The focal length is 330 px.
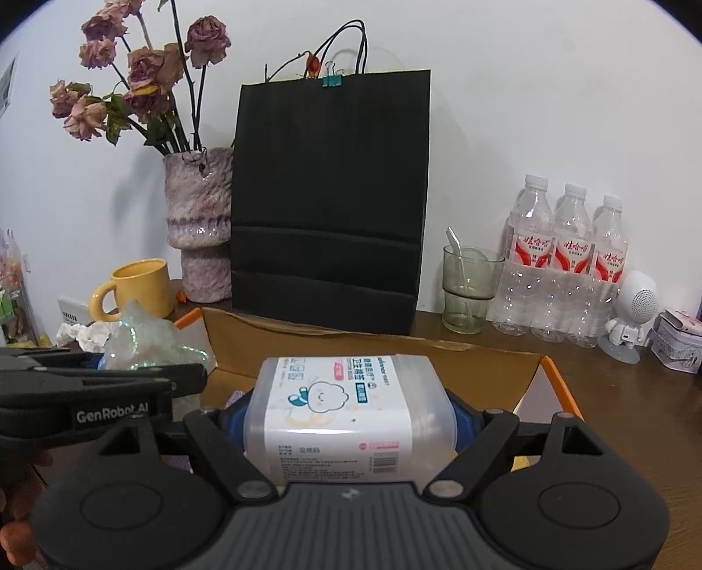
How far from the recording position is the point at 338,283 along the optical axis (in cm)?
39.9

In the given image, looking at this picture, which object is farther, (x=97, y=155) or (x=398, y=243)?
(x=97, y=155)

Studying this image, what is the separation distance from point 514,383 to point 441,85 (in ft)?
1.303

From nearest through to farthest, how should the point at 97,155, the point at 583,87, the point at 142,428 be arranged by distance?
the point at 142,428, the point at 583,87, the point at 97,155

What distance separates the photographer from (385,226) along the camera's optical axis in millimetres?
354

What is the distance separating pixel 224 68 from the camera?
0.413 metres

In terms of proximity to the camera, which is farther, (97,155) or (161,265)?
(97,155)

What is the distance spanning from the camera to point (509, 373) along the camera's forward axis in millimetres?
256

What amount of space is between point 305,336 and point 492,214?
0.323 meters

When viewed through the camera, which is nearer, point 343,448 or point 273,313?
point 343,448

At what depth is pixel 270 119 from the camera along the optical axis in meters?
0.345

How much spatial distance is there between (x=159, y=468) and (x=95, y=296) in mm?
436

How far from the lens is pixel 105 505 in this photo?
3.9 cm

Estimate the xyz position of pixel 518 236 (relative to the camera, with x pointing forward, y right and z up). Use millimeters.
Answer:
(374, 214, 103)

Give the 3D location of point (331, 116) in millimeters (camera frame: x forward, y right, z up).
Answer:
(328, -25, 232)

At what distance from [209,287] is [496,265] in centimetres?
41.7

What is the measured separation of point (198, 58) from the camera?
27.0 cm

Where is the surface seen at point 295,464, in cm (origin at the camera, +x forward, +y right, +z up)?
(9.2, -1.8, -4.5)

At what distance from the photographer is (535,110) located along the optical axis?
33.5 centimetres

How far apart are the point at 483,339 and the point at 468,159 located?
0.828 feet

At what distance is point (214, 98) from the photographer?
0.443 metres

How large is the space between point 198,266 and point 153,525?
48.0 cm

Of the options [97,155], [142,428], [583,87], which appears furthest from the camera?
[97,155]
